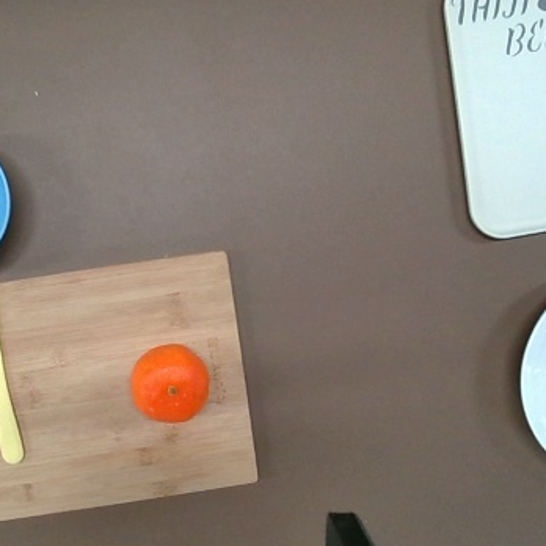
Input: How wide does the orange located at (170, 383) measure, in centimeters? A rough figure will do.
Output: 7 centimeters
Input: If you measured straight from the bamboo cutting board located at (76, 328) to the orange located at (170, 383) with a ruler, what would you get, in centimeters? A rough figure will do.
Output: 12 centimeters
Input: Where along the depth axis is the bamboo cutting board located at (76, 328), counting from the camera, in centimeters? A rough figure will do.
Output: 60 centimeters
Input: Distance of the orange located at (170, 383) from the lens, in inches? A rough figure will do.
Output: 22 inches
